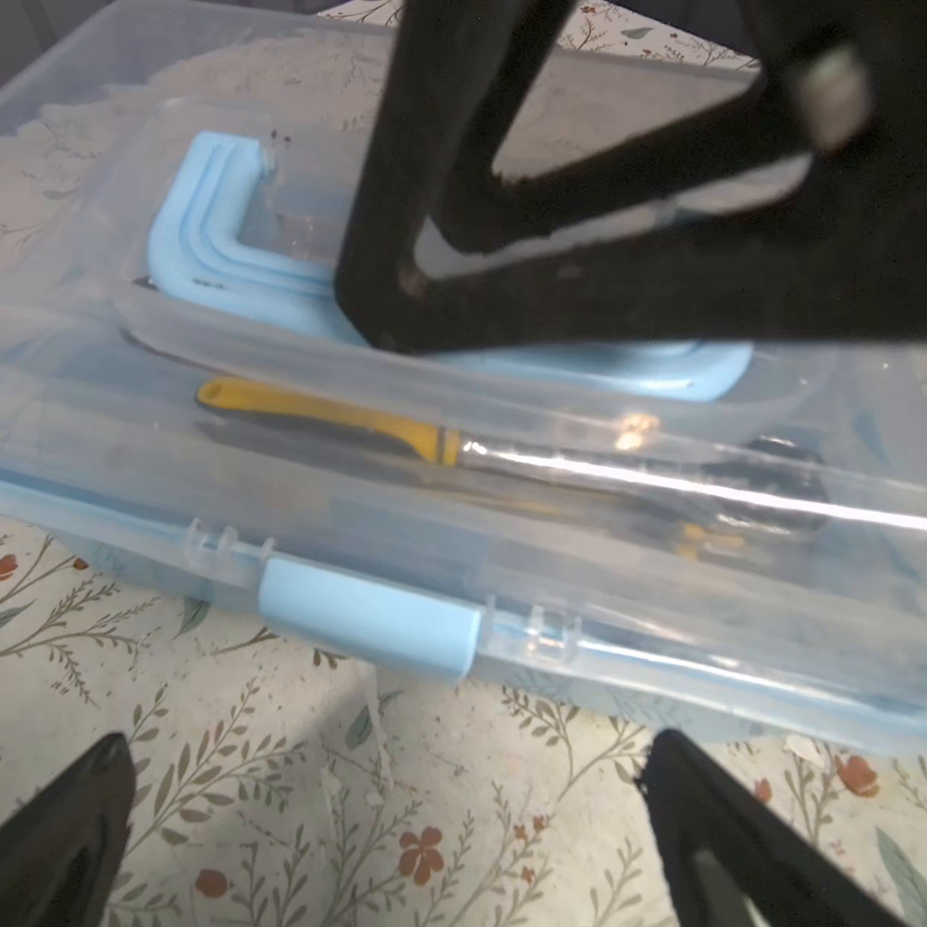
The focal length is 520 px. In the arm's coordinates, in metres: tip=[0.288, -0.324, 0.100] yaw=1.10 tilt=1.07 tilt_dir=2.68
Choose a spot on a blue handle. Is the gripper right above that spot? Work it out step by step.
Blue handle: at (209, 232)
Where the gripper would land: (387, 800)
Offset right in the picture ≈ -0.036 m
Offset up in the picture ≈ 0.087 m
Picture right, in the arm's axes = (cos(yaw), sin(yaw)) = (cos(1.10), sin(1.10)) = (0.454, 0.891)
Picture up, in the arm's axes = (-sin(yaw), cos(yaw)) = (-0.891, 0.454)
Move = offset right × picture right + offset up × picture up = -0.036 × (0.454, 0.891) + 0.087 × (-0.891, 0.454) = (-0.094, 0.007) m
Target = tip + move = (0.288, -0.324) + (-0.094, 0.007) = (0.194, -0.317) m
Length of the move = √((-0.094)² + 0.007²) = 0.094 m
Lined up (within 0.02 m)? 0.094 ≥ 0.02, so no
